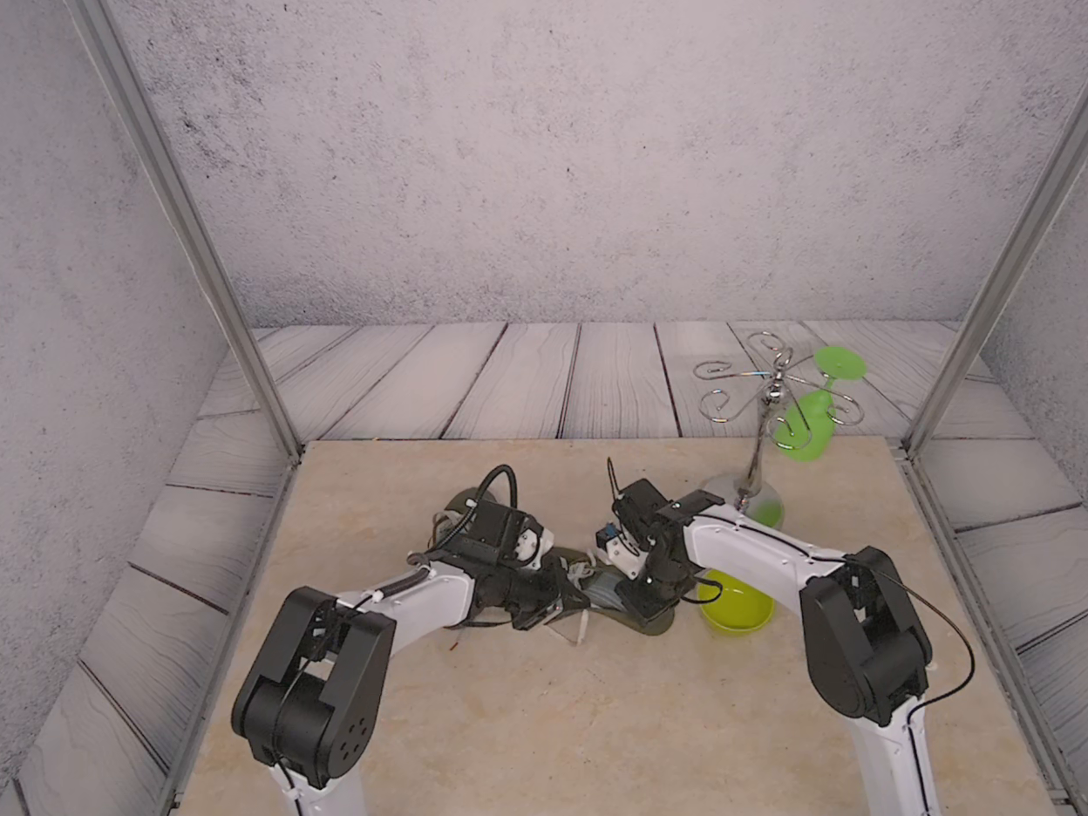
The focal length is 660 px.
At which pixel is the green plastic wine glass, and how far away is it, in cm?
(799, 437), 103.4 cm
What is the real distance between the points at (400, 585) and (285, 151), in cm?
64.9
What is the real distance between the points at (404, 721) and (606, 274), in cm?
71.9
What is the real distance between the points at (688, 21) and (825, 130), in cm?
22.9
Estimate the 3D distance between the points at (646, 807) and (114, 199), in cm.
99.4
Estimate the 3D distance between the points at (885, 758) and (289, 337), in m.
1.028
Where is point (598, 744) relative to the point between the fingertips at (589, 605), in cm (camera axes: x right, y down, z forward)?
1.0, 17.8, -4.4
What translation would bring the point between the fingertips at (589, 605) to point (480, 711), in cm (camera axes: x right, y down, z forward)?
-15.1, 14.4, -1.5
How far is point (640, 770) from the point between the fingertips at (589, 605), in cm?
22.3
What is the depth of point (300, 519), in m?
1.153
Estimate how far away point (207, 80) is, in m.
0.811
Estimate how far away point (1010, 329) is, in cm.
101.1
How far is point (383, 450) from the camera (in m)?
1.241
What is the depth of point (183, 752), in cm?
92.3
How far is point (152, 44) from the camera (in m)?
0.781
